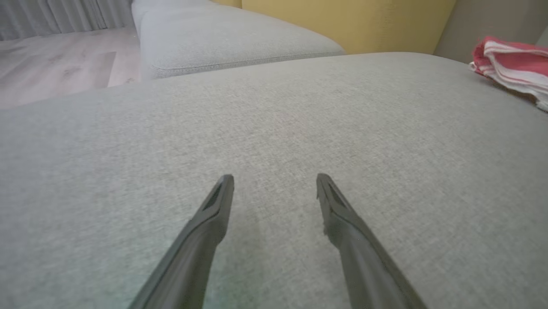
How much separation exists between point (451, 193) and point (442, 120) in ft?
0.313

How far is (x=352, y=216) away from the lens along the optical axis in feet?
0.260

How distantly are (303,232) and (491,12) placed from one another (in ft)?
2.818

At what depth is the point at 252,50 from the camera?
1.647 ft

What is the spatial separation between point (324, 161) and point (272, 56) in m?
0.454

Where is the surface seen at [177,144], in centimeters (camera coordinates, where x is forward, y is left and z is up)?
(14.6, 6.7, 1.3)

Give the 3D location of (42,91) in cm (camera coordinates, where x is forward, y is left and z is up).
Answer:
(110.8, 130.6, 41.0)

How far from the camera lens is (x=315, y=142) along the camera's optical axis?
0.153 meters

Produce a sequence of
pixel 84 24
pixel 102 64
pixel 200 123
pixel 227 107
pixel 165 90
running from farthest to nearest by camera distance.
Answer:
1. pixel 84 24
2. pixel 102 64
3. pixel 165 90
4. pixel 227 107
5. pixel 200 123

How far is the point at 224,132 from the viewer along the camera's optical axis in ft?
0.521

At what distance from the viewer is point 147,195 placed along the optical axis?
114 millimetres

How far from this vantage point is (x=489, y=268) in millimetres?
98

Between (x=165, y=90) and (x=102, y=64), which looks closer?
(x=165, y=90)

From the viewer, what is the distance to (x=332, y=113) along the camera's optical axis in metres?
0.185

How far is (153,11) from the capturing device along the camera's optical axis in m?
1.004

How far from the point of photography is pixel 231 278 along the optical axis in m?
0.087

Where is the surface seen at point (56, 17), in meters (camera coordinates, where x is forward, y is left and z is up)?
(2.239, 2.527, 1.700)

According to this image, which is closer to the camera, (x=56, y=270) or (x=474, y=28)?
(x=56, y=270)

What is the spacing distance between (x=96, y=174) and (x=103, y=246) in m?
0.053

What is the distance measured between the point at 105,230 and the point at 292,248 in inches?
3.56

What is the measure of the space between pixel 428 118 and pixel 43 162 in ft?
0.994

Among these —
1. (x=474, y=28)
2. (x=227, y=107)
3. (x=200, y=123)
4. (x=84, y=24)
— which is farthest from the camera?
(x=84, y=24)
